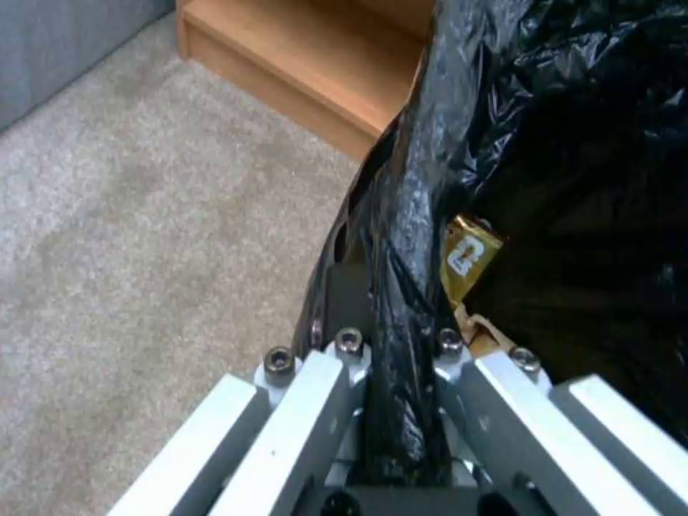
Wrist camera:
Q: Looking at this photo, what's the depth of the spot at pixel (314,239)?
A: about 48.9 centimeters
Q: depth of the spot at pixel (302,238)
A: about 48.5 centimeters
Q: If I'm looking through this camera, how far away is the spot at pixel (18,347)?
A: about 33.6 centimeters
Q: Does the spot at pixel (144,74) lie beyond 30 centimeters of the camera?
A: yes
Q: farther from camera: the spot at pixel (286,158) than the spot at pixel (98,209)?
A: yes
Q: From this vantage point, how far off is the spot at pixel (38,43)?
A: about 44.0 centimeters
